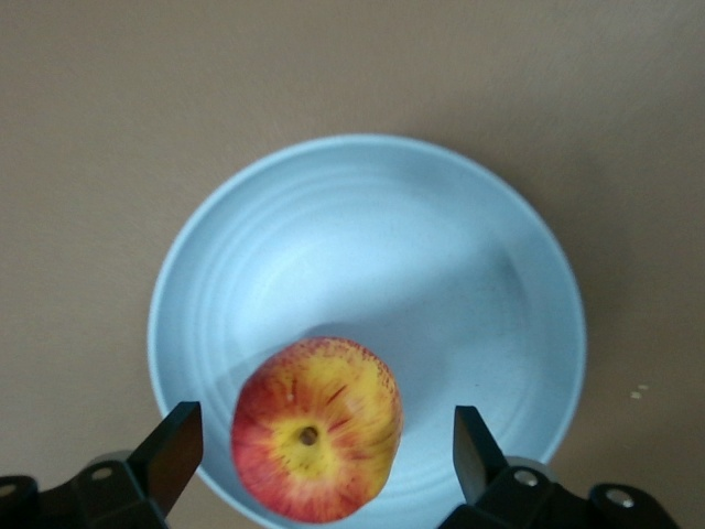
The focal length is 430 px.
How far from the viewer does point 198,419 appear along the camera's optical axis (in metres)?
0.148

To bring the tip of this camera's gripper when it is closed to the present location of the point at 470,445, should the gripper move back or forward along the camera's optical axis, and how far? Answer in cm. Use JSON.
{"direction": "back", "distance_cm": 3.6}

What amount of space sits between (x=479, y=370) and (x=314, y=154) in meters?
0.131

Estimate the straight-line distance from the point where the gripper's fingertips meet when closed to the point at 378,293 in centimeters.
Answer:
7.1

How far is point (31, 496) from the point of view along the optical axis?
98 mm

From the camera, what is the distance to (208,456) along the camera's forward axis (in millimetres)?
211

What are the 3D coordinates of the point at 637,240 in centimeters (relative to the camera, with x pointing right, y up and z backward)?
(13.7, 1.4, -20.6)

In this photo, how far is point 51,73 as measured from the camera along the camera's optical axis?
8.04 inches

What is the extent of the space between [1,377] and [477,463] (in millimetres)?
255

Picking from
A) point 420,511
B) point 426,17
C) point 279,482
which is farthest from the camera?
point 420,511

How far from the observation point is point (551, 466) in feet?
0.748

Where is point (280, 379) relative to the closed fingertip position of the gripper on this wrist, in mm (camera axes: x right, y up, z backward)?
(-19, 19, -1)

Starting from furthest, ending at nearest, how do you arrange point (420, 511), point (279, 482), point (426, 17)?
point (420, 511) > point (426, 17) > point (279, 482)

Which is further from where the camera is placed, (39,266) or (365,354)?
(39,266)

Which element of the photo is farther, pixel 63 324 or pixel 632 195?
pixel 63 324

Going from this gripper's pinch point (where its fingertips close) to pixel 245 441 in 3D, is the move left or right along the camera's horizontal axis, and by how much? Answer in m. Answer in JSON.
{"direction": "left", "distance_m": 0.033}

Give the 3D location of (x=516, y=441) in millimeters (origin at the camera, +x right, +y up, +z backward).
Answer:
(79, -84, -208)

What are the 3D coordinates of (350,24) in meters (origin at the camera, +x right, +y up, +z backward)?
(-0.002, 0.112, -0.195)

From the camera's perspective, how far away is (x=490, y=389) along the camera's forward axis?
21.2 centimetres

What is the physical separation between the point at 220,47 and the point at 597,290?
21.7 cm

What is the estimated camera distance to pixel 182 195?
0.695ft

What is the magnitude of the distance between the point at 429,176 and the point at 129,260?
156 millimetres

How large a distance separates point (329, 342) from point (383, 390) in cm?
3.1

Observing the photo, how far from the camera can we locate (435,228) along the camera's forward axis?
0.201m

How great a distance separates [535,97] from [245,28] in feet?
0.456

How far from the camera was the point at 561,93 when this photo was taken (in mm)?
196
